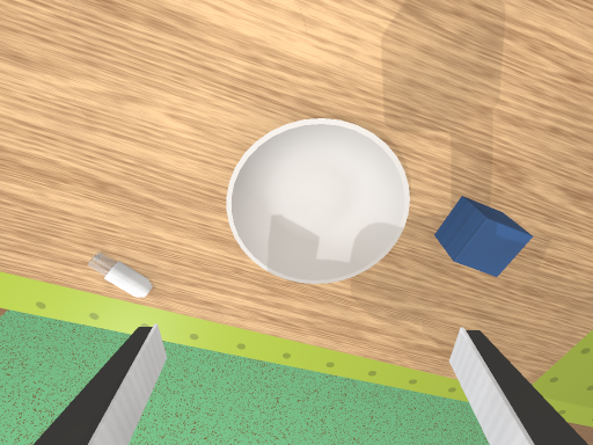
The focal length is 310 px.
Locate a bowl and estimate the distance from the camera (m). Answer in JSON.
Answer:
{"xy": [317, 201], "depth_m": 0.215}

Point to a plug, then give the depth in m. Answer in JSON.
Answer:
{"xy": [121, 275], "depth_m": 0.237}

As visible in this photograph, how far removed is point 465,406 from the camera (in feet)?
2.40

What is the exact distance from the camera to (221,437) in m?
0.53

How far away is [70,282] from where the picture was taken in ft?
0.84

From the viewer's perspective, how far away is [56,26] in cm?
17.1

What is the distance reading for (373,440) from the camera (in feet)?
1.97

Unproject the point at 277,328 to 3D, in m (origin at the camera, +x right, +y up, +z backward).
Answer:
(-0.017, -0.095, -0.280)

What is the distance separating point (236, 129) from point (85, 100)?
0.303 ft

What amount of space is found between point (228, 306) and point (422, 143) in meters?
0.20

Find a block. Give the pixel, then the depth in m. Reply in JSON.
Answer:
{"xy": [481, 236], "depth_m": 0.192}

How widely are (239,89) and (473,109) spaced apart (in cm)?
14.2

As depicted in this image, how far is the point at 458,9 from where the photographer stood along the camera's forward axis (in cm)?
16.6

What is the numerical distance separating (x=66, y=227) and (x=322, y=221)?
7.48 inches

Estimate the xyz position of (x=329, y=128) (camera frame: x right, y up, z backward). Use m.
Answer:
(0.018, 0.053, -0.174)

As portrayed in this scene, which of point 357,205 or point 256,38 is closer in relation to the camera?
point 256,38

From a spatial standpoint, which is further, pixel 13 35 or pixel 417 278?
pixel 417 278

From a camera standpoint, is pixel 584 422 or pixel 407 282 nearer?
pixel 407 282

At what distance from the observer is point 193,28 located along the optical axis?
0.17m

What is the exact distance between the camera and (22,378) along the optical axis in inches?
20.54
